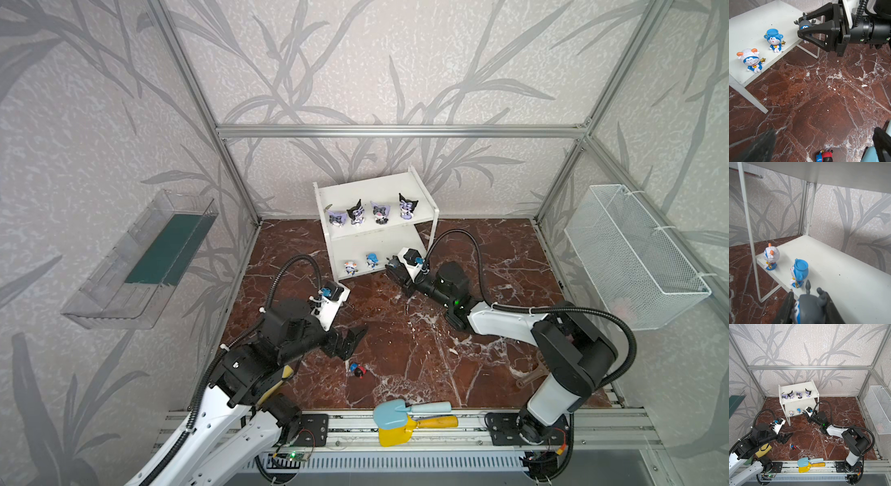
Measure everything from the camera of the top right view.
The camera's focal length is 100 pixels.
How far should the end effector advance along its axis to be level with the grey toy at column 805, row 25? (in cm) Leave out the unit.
17.3
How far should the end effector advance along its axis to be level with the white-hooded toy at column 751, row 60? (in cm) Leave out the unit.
11.6
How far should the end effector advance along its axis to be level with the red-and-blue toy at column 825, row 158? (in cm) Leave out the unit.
8.5
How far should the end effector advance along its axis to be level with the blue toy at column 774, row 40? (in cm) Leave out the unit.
16.7
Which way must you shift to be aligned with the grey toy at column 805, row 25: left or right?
left
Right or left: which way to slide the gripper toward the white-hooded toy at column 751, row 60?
left
